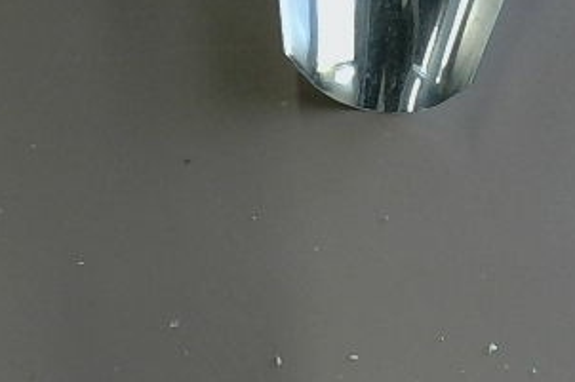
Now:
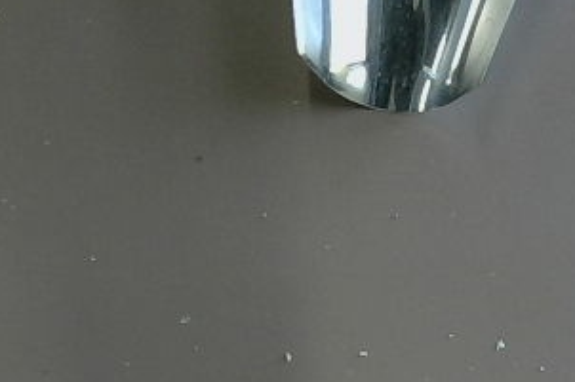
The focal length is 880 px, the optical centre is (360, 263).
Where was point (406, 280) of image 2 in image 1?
[396, 282]
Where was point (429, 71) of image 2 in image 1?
[418, 70]
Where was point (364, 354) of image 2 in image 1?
[354, 357]
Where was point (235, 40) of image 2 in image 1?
[222, 42]
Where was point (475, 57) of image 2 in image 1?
[464, 57]
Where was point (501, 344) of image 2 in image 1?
[493, 347]
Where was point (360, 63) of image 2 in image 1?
[348, 63]
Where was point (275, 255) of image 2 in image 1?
[263, 258]
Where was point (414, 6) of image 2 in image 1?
[402, 5]
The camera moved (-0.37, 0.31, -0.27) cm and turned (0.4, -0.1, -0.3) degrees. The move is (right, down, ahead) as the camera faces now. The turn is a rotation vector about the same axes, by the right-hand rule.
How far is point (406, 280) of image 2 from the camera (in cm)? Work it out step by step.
Match in image 1: (396, 282)
Lens distortion: small
With the camera's turn undone = (396, 282) rotated by (-0.4, 0.1, 0.3) degrees = (397, 288)
Disparity in x = 397 - 406 = -9 px, too small to triangulate
Estimated depth ≈ 33.5 cm
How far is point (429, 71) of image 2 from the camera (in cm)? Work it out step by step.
Match in image 1: (418, 70)
Lens distortion: small
With the camera's turn undone = (418, 70) rotated by (-0.4, 0.1, 0.3) degrees = (420, 77)
Disparity in x = 420 - 429 = -9 px, too small to triangulate
Estimated depth ≈ 31.6 cm
